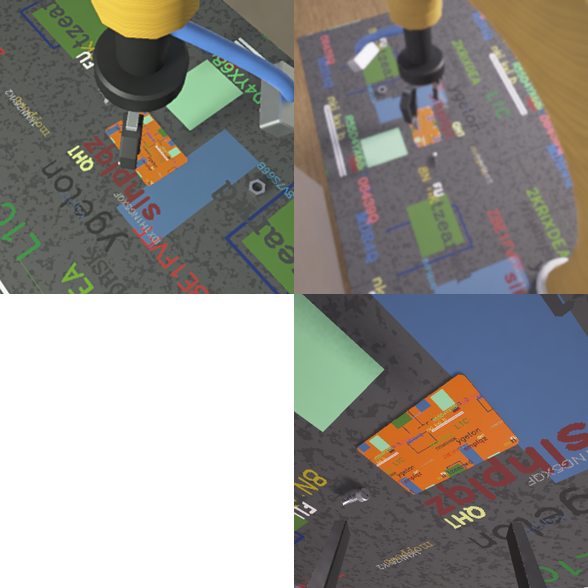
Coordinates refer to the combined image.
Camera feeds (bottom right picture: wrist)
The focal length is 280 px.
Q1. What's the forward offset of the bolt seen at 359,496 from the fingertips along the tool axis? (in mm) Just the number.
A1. 53

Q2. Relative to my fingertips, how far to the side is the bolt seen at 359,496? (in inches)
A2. left: 2.0

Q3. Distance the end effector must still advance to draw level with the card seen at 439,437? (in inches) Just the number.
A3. 1.9

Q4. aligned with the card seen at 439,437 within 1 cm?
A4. no

